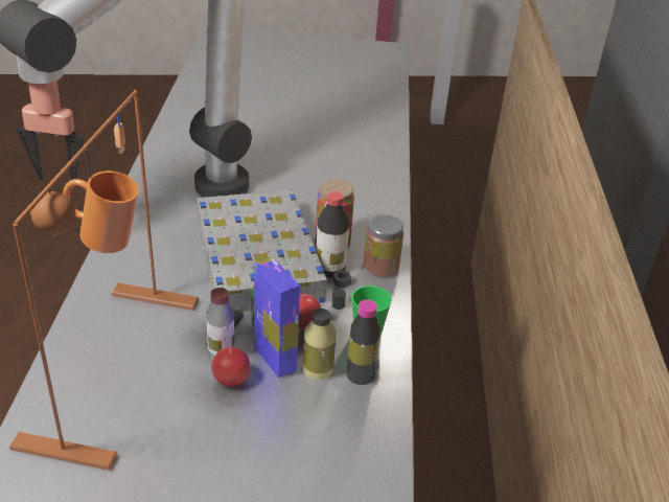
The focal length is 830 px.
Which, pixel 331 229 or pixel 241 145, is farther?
pixel 241 145

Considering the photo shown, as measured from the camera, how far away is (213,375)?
1.381 meters

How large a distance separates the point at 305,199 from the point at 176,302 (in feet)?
1.473

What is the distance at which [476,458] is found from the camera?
7.788ft

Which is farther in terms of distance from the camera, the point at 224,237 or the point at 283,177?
the point at 283,177

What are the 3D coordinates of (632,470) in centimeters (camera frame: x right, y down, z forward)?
(45.0, 33.0, 125.5)

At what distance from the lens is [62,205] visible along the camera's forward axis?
1082 millimetres

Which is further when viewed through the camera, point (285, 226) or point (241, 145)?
point (241, 145)

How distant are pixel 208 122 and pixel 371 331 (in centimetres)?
65.8

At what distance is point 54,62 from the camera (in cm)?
138.1

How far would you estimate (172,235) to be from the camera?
1725 millimetres

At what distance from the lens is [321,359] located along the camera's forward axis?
54.71 inches

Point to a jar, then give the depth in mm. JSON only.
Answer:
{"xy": [383, 245], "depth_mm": 1601}

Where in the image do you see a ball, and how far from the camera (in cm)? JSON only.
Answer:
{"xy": [53, 213], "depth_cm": 107.5}

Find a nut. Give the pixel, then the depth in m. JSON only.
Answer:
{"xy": [342, 278], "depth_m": 1.641}

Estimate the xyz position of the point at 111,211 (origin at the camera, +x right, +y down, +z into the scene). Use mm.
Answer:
(-317, -56, 1181)

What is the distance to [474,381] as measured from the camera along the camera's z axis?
2.620m

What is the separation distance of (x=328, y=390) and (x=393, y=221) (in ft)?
1.278

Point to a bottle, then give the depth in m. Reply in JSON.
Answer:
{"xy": [319, 345], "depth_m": 1.371}

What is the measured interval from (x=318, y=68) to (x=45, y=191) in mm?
1461

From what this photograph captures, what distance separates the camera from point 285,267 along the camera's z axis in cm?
157.2
